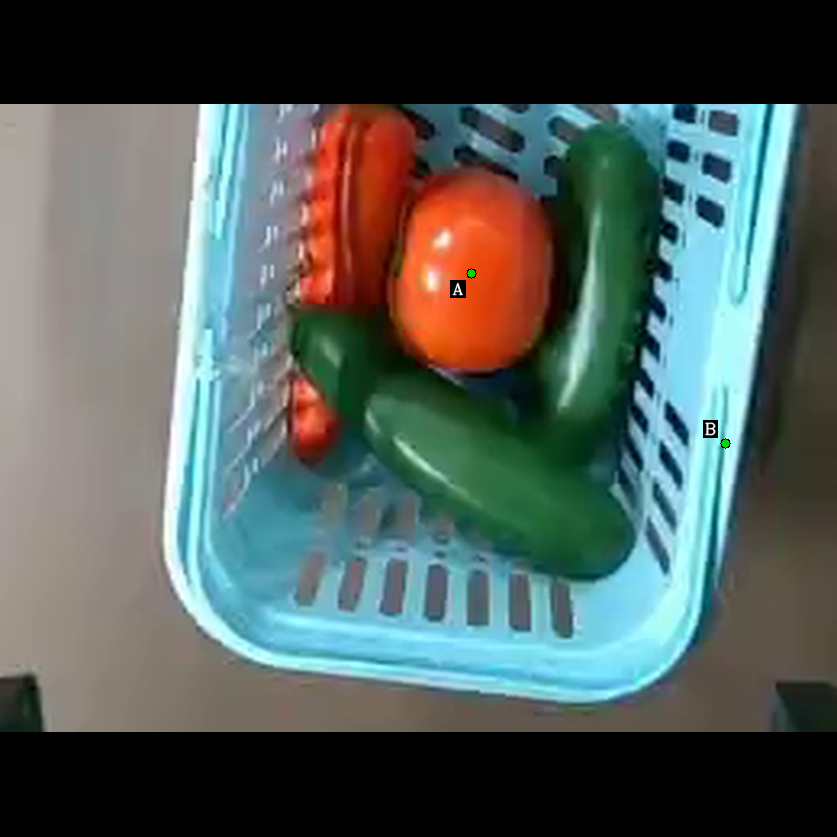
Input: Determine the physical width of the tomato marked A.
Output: 6.6 cm.
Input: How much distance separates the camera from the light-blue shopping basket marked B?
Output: 43.9 cm.
